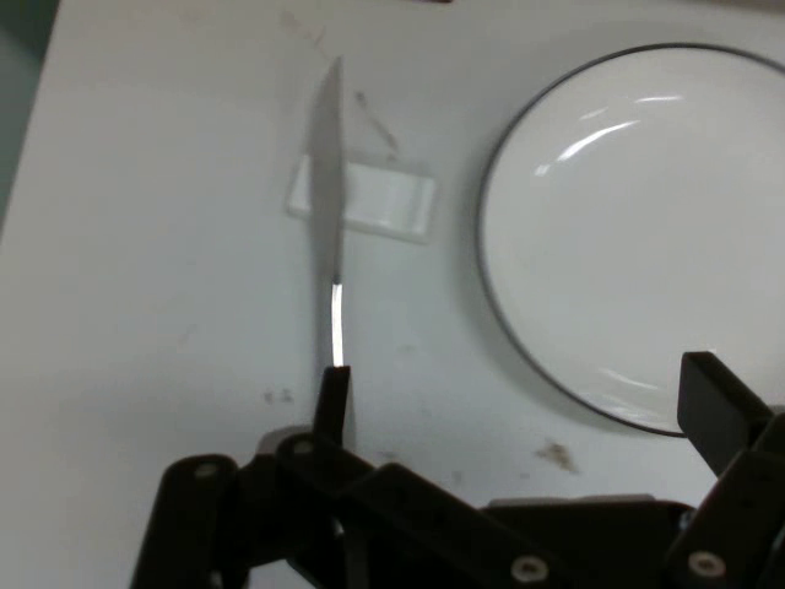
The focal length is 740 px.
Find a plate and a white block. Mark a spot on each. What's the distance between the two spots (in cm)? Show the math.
Plate: at (638, 234), depth ~ 36.2 cm
White block: at (374, 203), depth ~ 37.4 cm
Difference in the image plane ~ 12.9 cm
Depth difference = 37.4 - 36.2 = 1.2 cm
Distance = sqrt(difference in the image plane**2 + depth difference**2) = sqrt(12.9**2 + 1.2**2) = 13.0 cm
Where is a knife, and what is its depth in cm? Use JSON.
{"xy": [329, 239], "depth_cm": 38.8}
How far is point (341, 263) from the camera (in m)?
0.39
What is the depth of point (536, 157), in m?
0.36
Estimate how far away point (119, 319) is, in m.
0.40
